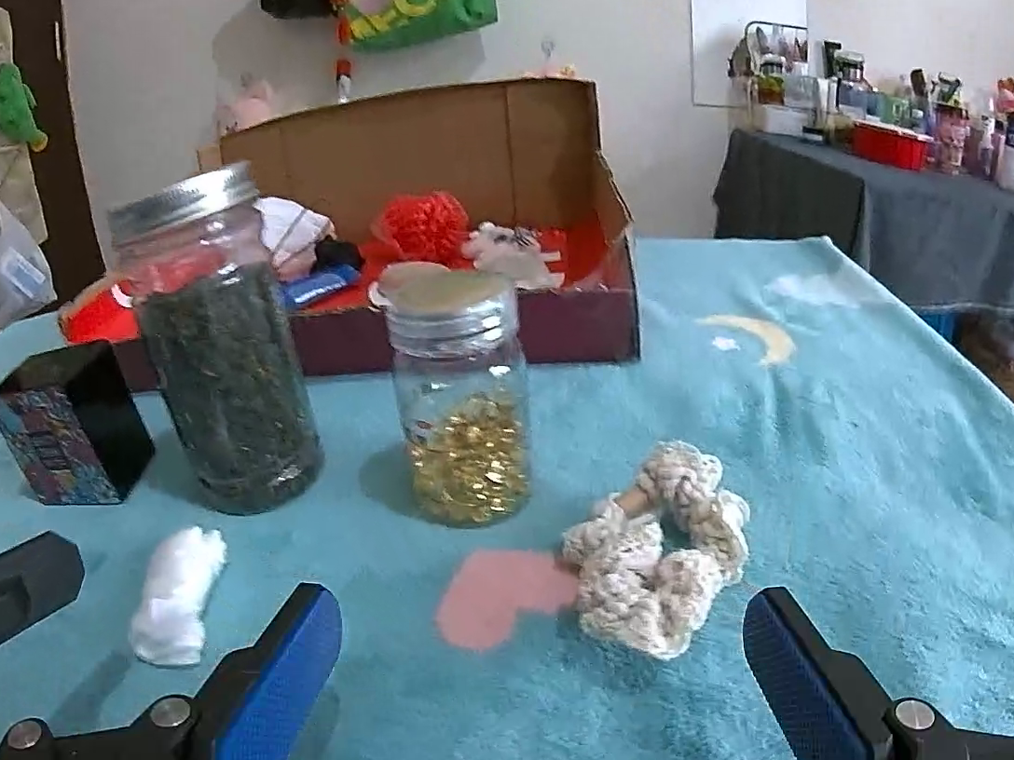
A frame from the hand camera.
(1) Which of the cream knitted scrunchie or the pink heart would come nearer the other if slid rightward in the camera's view?
Solution: the pink heart
(2) To push the pink heart toward the cream knitted scrunchie, which side of the pink heart does my hand go on, right or left, from the camera's view?
Solution: left
